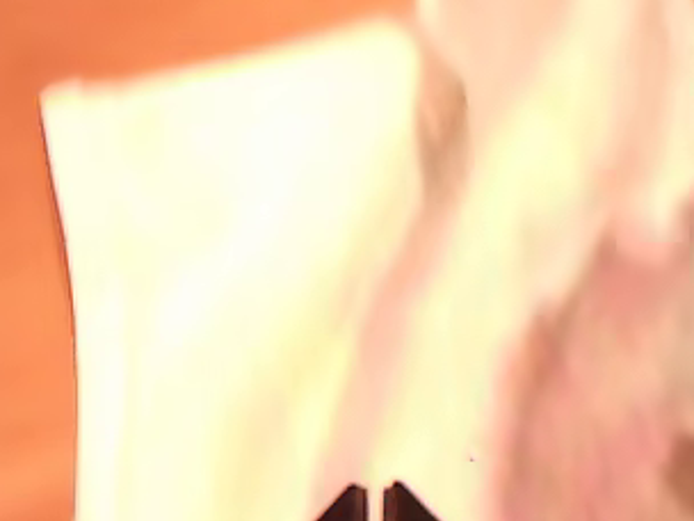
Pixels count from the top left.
I need the actual distance from the point at [654, 225] to the towel @ [348, 325], not the on-screen one. Roughly is fine.
=> Approx. 9 cm.
What's the camera's distance to the towel @ [348, 325]? Roughly is fine.
=> Approx. 28 cm.
Which of these is closer to the viewer: the point at [10, 110] or the point at [316, 439]?
=> The point at [316, 439].
How far from the camera would you say the point at [26, 165] is? Roughly is fine.
=> Approx. 30 cm.
For this image, determine the depth of the point at [231, 183]. Roughly is fine.
=> Approx. 29 cm.
